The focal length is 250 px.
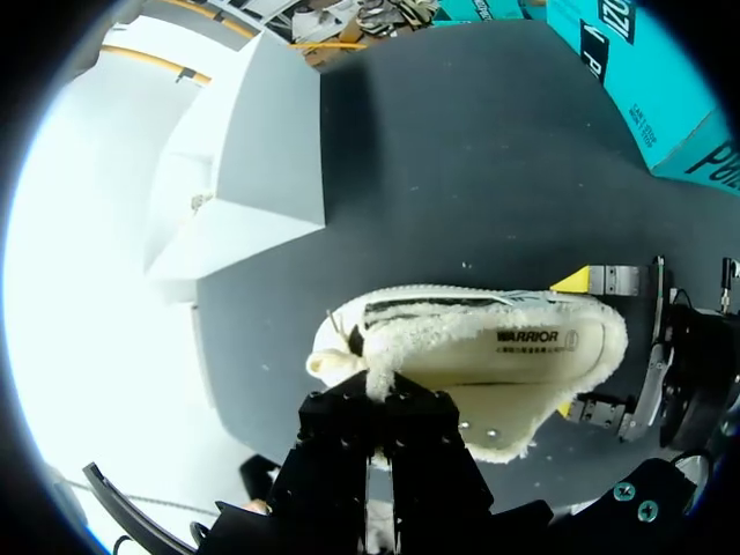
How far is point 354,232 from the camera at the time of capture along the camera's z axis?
258 millimetres

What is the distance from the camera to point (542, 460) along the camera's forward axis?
0.161 meters

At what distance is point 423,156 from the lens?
0.730ft

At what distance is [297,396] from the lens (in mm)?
300

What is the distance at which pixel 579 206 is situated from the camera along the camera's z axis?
15.6cm

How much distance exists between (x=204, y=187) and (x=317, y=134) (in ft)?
1.233

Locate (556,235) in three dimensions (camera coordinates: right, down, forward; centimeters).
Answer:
(15.7, -4.3, 16.9)

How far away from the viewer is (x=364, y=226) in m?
0.252

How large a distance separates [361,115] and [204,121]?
0.346 meters

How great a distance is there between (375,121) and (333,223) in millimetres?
136

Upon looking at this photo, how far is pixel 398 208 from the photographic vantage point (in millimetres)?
236

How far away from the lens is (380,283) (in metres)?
0.244

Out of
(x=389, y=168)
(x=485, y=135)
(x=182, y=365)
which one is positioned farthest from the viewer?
(x=182, y=365)

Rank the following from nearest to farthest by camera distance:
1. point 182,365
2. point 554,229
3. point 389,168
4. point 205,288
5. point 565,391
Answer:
point 565,391 < point 554,229 < point 389,168 < point 205,288 < point 182,365

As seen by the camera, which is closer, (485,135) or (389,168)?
(485,135)

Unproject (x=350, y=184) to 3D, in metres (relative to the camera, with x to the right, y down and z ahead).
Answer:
(-0.030, -0.113, 0.259)

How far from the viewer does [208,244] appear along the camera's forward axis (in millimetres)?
238

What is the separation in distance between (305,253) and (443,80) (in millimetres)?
275

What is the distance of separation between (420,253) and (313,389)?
212 millimetres

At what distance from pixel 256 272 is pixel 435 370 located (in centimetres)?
28.3

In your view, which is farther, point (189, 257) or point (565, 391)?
point (189, 257)

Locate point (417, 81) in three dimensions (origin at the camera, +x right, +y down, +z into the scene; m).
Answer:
(0.050, -0.249, 0.220)

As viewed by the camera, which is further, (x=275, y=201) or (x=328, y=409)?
(x=275, y=201)
